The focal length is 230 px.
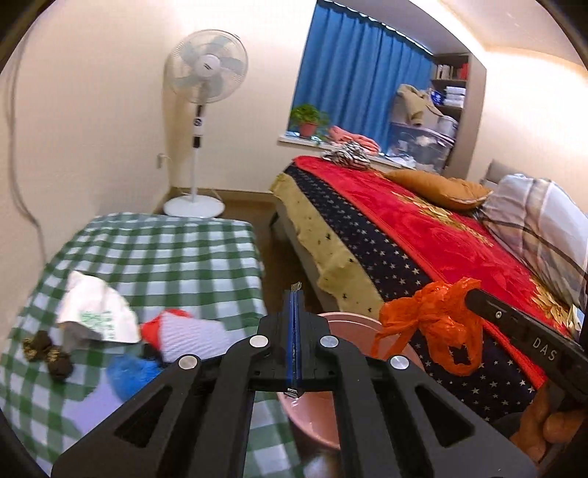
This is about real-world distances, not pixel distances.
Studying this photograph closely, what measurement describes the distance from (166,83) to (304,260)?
3.767ft

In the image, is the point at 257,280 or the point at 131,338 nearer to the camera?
the point at 131,338

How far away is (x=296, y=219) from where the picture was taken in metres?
0.913

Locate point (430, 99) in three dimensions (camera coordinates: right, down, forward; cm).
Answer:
(156.5, -162.0, 187.6)

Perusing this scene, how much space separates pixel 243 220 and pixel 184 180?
1.798 ft

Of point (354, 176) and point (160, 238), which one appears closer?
point (160, 238)

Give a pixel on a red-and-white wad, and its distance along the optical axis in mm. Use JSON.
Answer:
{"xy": [184, 327], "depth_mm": 239}

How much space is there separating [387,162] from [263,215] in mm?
1189

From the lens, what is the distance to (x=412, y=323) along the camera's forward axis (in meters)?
0.182

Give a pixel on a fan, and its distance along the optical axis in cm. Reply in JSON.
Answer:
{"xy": [200, 121], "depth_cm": 108.1}

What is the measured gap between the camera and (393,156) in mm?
2279

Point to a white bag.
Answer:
(96, 313)

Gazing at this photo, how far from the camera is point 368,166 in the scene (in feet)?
3.293

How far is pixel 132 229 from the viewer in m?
0.459

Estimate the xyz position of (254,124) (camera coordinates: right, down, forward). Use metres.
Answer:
(-0.265, -0.782, 1.371)

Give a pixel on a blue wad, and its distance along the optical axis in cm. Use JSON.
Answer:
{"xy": [132, 371], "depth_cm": 16.3}

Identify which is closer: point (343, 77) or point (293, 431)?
point (293, 431)

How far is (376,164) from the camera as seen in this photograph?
1.794m

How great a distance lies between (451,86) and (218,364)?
10.364 ft

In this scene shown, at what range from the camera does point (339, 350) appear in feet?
0.240

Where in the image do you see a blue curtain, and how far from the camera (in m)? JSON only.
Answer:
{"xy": [360, 81], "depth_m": 1.884}

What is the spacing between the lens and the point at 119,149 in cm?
57.1
